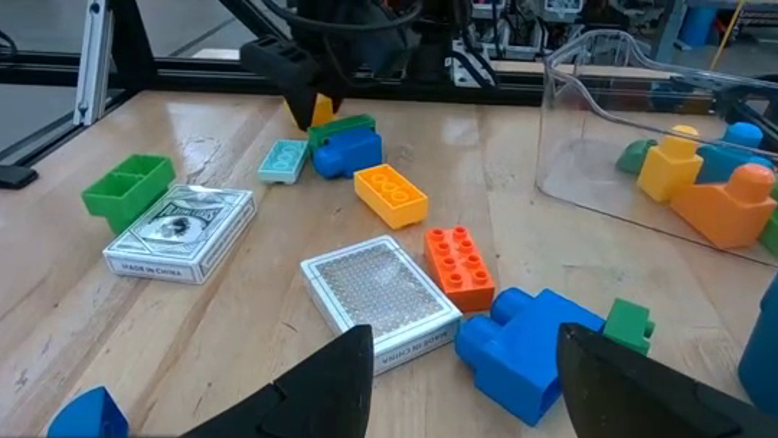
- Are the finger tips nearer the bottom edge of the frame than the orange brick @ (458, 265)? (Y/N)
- Y.
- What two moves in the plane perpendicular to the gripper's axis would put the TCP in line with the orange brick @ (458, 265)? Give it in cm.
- 1.5 cm right / 5.3 cm down.
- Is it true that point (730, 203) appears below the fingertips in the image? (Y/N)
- N.
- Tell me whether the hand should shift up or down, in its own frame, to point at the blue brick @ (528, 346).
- Down.
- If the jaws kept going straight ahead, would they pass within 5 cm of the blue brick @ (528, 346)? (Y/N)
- N.
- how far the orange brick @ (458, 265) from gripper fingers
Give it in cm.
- 19.4 cm.
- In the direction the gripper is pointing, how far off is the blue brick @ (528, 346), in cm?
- 10.9 cm.
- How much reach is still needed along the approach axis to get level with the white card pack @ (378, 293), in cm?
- 16.1 cm.
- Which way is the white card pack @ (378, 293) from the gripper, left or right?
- Left.
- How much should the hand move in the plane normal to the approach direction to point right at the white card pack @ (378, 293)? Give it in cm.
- 3.6 cm left / 6.1 cm down.
